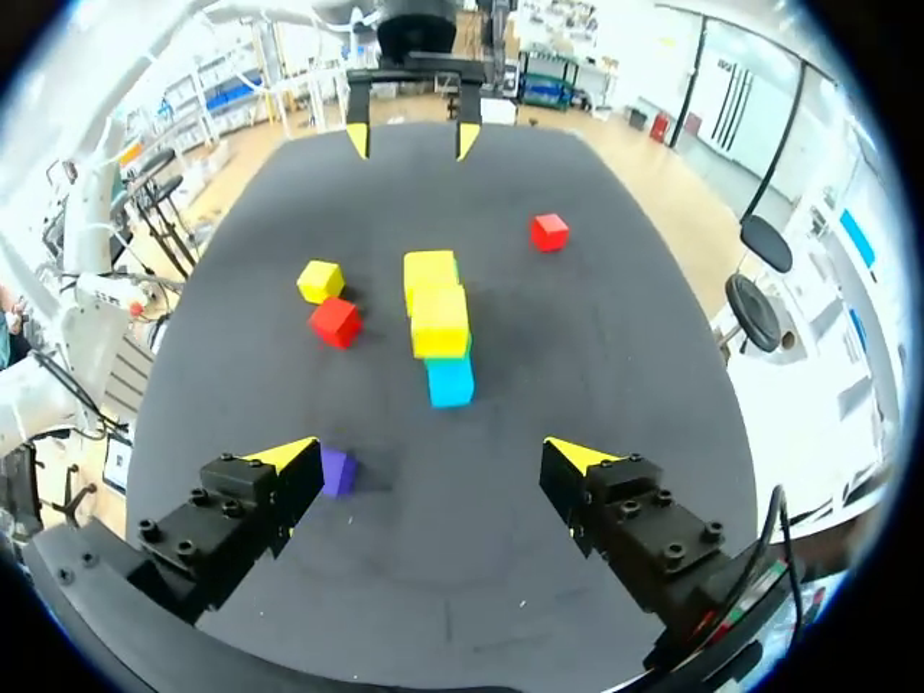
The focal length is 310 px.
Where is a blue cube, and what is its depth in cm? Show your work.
Pixel: (451, 376)
Opposite edges: (429, 385), (472, 378)
Size in pixels = sqrt((472 - 429)^2 + (385 - 378)^2) = 44 px
True size: about 3.0 cm
Distance from the camera = focal length * true size / size in pixels = 310 * 3.0 / 44 = 21.1 cm
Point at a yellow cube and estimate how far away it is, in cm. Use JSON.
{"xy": [319, 282], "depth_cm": 25.8}
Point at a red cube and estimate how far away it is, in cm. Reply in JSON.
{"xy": [335, 321], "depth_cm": 23.5}
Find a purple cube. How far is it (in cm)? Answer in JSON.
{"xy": [338, 465], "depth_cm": 17.5}
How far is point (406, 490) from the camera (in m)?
0.196
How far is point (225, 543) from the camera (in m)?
0.039
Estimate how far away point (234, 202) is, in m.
0.399
